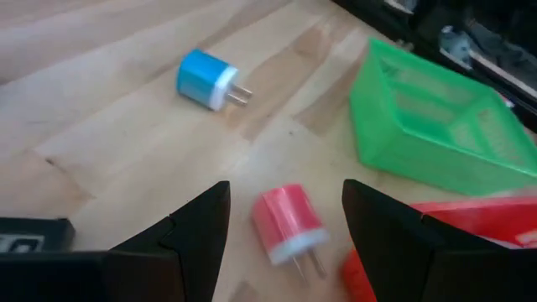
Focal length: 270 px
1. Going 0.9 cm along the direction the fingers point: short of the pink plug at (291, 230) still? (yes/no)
yes
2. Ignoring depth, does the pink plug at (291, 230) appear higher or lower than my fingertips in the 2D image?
lower
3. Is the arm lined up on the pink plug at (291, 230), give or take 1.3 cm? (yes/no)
no
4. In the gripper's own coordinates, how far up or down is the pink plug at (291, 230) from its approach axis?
down by 3.1 cm
